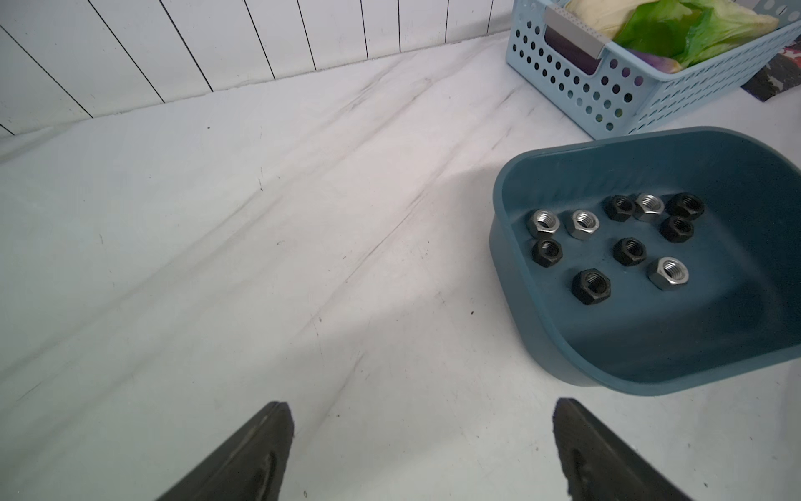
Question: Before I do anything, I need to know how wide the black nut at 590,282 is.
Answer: 28mm

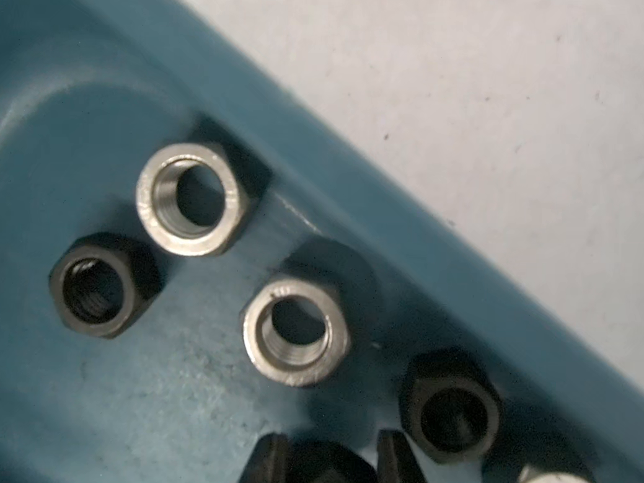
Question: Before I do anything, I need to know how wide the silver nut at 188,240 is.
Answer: 23mm

